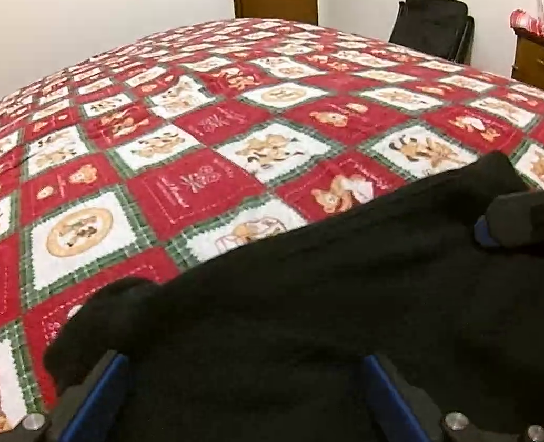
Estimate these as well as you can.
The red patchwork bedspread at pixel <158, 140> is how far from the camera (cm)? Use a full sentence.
The estimated depth of the red patchwork bedspread at pixel <158, 140> from the camera is 31.2 cm.
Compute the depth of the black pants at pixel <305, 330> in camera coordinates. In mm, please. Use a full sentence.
The distance from the camera to the black pants at pixel <305, 330> is 112 mm.
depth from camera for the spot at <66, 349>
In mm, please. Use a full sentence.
The camera sees the spot at <66, 349> at a depth of 100 mm.
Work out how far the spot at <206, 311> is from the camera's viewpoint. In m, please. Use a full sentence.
In this image, the depth of the spot at <206, 311> is roughly 0.111 m.
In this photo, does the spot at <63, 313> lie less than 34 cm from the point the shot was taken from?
yep
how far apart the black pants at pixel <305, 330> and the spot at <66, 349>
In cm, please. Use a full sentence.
Measured point to point, the black pants at pixel <305, 330> and the spot at <66, 349> are 9.5 cm apart.
